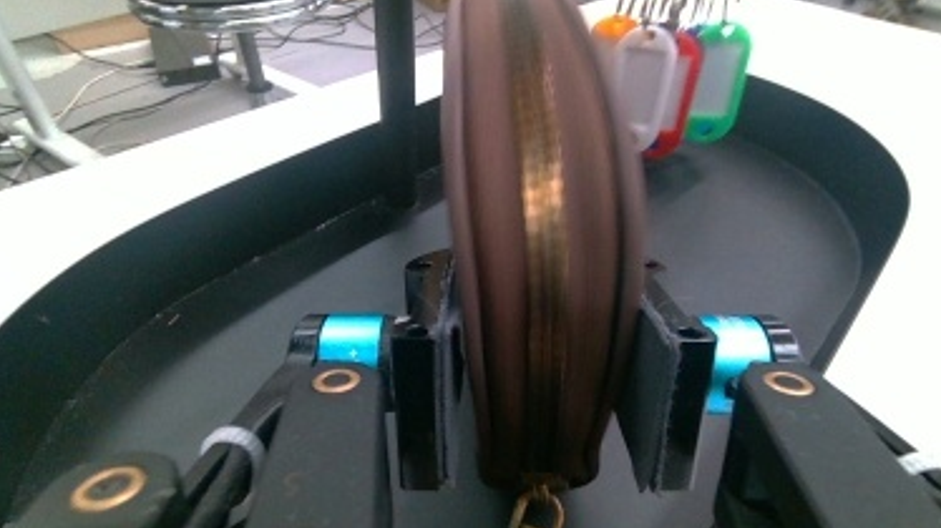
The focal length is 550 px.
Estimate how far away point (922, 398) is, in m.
0.152
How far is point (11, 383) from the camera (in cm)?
11.9
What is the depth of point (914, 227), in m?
0.210
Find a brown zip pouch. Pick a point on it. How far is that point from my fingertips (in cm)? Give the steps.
Where the fingertips would meet: at (529, 327), depth ≈ 11.4 cm
Brown zip pouch: at (539, 159), depth ≈ 7.8 cm
Forward = object depth - fingertip depth = 7.8 - 11.4 = -3.6 cm
Right of the fingertips ≈ -0.1 cm
Down from the fingertips ≈ -2.6 cm
Distance = √(forward² + right² + down²) = √((-3.6)² + (-0.1)² + (-2.6)²) = 4.4 cm
